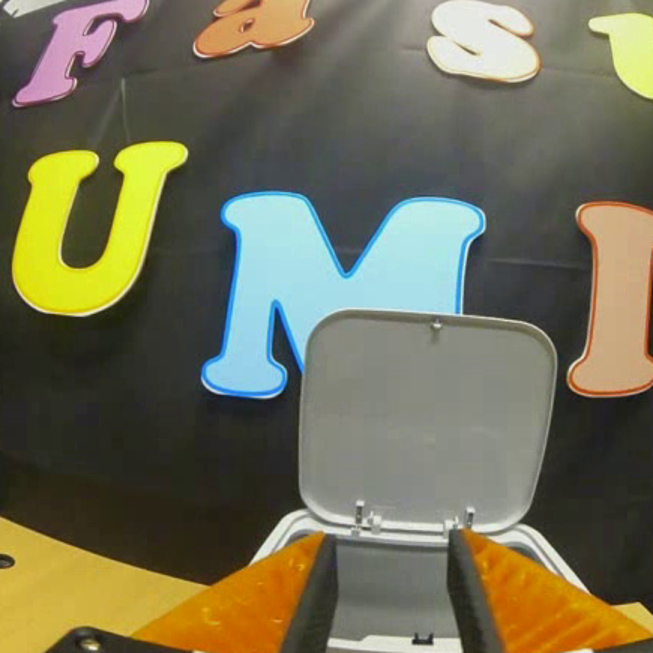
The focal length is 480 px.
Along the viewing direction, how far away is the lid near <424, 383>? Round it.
36 cm
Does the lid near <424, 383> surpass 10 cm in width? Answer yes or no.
yes
